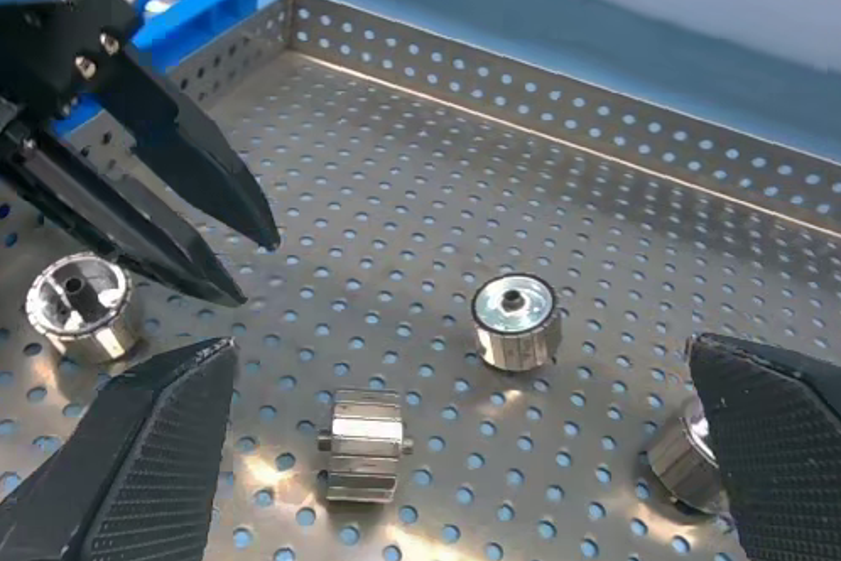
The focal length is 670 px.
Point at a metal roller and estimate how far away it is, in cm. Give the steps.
Position in the image: (517, 315)
Edge pixels: (509, 274), (525, 369)
Apparent span = √((525 - 509)² + (369 - 274)²) = 96 px
Actual span ≈ 4.1 cm
Depth = focal length × actual span / apparent span = 670 × 4.1 / 96 = 28.6 cm
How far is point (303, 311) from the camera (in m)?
0.289
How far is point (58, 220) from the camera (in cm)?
21.9
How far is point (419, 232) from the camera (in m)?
0.338
